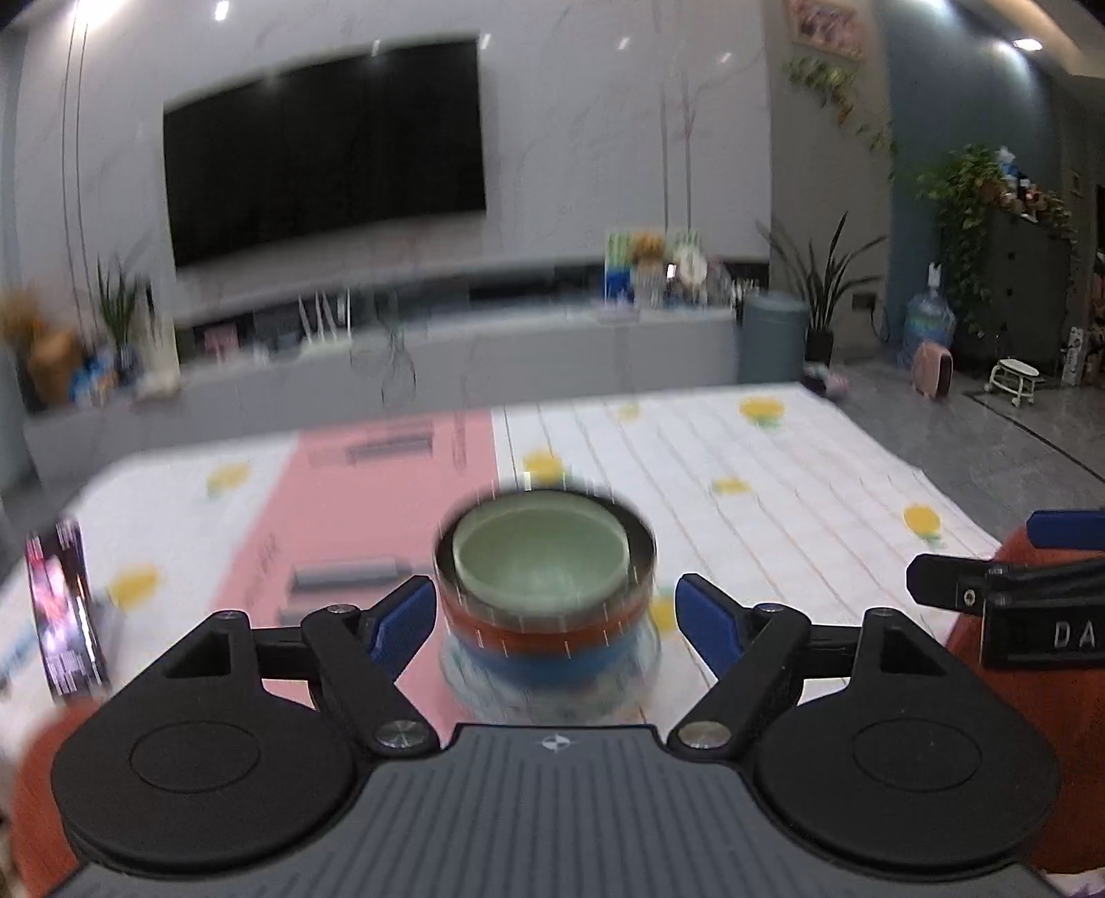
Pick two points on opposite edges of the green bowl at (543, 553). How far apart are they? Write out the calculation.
Real span ~ 9.1 cm
Edge pixels: (453, 553), (628, 553)
Span in pixels = 628 - 453 = 175 px
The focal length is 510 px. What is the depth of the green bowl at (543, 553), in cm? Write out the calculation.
Distance = focal length * real span / span in pixels = 510 * 9.1 / 175 = 26.5 cm
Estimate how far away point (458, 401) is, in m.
1.708
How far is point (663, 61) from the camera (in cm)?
144.2
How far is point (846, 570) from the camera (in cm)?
39.4
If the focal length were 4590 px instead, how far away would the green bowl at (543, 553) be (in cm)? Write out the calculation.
Distance = focal length * real span / span in pixels = 4590 * 9.1 / 175 = 238.7 cm
